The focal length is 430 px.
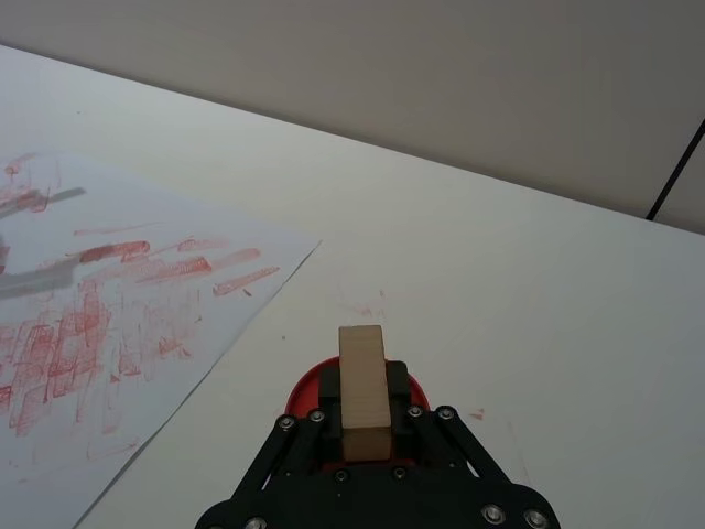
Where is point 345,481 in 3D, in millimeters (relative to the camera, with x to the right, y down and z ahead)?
(-2, 54, 107)

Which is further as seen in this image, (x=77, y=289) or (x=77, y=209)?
(x=77, y=209)

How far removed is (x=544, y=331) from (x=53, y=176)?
377mm

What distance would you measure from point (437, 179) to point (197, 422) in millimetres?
258

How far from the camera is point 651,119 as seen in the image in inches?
12.29

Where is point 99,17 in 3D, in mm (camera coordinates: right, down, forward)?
(-281, -273, 472)

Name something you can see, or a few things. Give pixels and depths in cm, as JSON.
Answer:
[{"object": "wooden stamp", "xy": [362, 391], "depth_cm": 15.1}]

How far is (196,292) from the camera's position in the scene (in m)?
0.257

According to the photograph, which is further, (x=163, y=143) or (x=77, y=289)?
(x=163, y=143)

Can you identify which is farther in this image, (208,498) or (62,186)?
(62,186)

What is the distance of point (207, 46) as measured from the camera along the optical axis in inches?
17.06

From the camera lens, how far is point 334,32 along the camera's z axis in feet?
1.222

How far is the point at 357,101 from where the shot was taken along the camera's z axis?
398mm

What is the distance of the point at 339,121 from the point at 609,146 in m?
0.232

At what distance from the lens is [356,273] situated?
0.274m

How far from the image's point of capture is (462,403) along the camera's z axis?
0.210 m

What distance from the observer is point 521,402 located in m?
0.212

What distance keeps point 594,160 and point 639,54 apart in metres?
0.078
